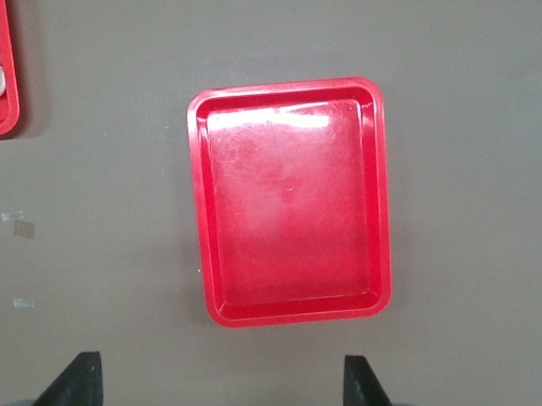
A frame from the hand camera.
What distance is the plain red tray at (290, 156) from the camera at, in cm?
The camera is 58.4 cm from the plain red tray at (290, 156).
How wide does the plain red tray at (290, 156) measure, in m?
I'd say 0.262 m.
